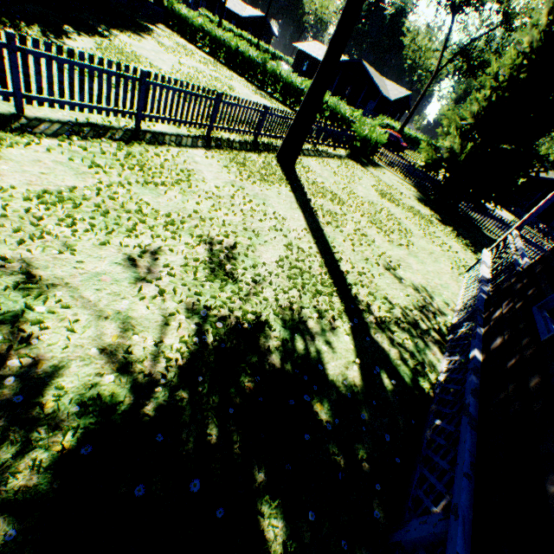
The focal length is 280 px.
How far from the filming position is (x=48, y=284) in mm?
3340

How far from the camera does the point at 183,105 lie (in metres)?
8.18

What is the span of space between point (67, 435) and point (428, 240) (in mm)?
12671

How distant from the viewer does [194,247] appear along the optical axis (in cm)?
491

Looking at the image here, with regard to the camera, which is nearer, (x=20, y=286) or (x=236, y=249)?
(x=20, y=286)

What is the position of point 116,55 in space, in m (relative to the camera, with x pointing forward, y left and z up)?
(11.71, 6.79, 9.35)

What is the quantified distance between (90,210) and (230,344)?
3227 millimetres

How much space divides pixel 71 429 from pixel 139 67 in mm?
15005

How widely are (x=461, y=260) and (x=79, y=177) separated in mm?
13148

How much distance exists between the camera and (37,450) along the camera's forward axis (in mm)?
2281

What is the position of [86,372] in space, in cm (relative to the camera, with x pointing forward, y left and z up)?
(283, 195, -98)

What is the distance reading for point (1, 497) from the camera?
203 cm

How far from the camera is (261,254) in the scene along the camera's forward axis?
5.70 m

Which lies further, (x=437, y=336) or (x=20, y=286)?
(x=437, y=336)

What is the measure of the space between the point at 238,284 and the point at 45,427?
9.60 ft

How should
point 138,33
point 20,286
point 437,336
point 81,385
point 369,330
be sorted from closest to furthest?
point 81,385 → point 20,286 → point 369,330 → point 437,336 → point 138,33

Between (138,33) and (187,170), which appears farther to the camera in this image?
(138,33)

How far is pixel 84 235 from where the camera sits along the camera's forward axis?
410cm

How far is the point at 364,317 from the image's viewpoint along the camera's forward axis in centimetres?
563

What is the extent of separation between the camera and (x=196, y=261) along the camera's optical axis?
15.5 ft

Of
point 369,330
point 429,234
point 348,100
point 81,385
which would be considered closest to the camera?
point 81,385

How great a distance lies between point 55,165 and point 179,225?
241cm

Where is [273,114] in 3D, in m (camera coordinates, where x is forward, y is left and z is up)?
(11.15, 0.12, 6.53)
